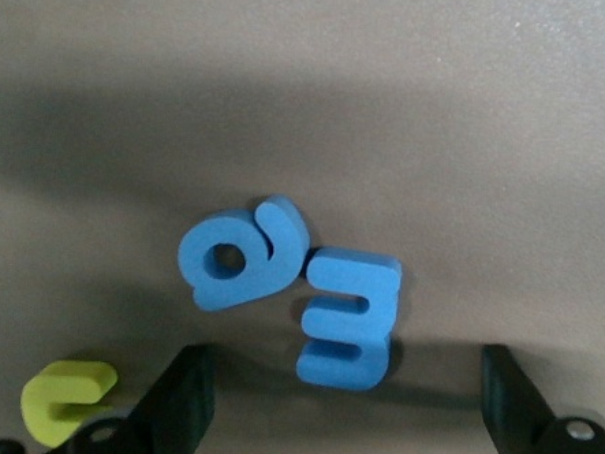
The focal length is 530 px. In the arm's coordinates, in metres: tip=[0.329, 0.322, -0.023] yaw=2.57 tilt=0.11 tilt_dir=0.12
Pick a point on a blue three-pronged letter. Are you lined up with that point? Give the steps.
Blue three-pronged letter: pixel (344, 320)
Spot straight below the gripper: (347, 357)
Gap right in the picture ~ 0.003 m
Gap up in the picture ~ 0.025 m
Picture right, in the arm's axes = (cos(yaw), sin(yaw)) = (cos(2.57), sin(2.57)) = (-0.841, 0.541)
Picture up, in the arm's axes = (-sin(yaw), cos(yaw)) = (-0.541, -0.841)
Move = gap right * picture right + gap up * picture up = 0.003 * (-0.841, 0.541) + 0.025 * (-0.541, -0.841) = (-0.016, -0.019) m
Goal = tip + move = (0.329, 0.322) + (-0.016, -0.019) = (0.313, 0.303) m
Length of the move = sqrt((-0.016)**2 + (-0.019)**2) = 0.025 m
Lined up (within 0.02 m)? 0.025 >= 0.02, so no
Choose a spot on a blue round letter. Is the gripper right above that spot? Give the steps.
Blue round letter: pixel (243, 250)
Spot straight below the gripper: (347, 357)
Gap right in the picture ~ -0.022 m
Gap up in the picture ~ 0.043 m
Picture right, in the arm's axes = (cos(yaw), sin(yaw)) = (cos(2.57), sin(2.57)) = (-0.841, 0.541)
Picture up, in the arm's axes = (-sin(yaw), cos(yaw)) = (-0.541, -0.841)
Move = gap right * picture right + gap up * picture up = -0.022 * (-0.841, 0.541) + 0.043 * (-0.541, -0.841) = (-0.005, -0.048) m
Goal = tip + move = (0.329, 0.322) + (-0.005, -0.048) = (0.324, 0.274) m
Length of the move = sqrt((-0.005)**2 + (-0.048)**2) = 0.048 m
Lined up (within 0.02 m)? 0.048 >= 0.02, so no
